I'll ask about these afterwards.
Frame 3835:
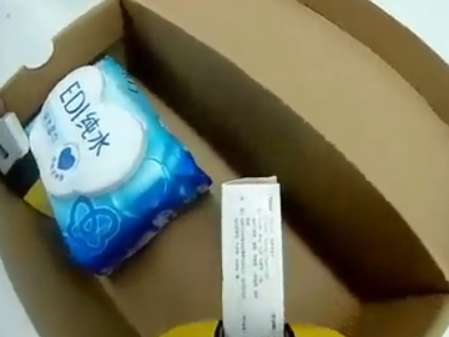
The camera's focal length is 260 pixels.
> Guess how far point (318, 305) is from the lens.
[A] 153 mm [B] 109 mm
[A]
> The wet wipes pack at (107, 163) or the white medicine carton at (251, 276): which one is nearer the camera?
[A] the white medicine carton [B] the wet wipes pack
[A]
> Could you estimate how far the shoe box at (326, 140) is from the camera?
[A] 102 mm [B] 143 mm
[A]
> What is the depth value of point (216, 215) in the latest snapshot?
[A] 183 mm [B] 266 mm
[A]
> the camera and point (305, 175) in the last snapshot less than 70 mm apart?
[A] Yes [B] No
[B]
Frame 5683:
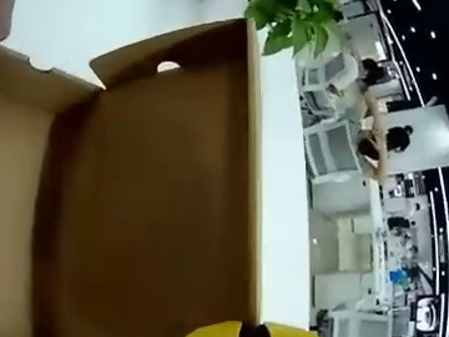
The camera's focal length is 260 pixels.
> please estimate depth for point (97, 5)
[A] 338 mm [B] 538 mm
[A]
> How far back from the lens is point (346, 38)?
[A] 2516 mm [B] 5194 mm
[B]
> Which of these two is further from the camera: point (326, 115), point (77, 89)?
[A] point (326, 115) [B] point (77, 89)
[A]
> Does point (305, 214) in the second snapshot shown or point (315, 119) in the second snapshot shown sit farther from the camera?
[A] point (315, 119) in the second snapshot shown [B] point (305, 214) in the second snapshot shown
[A]
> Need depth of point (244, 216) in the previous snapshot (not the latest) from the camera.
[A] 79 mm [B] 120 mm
[B]
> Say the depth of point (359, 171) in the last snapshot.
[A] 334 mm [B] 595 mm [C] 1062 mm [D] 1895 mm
[D]
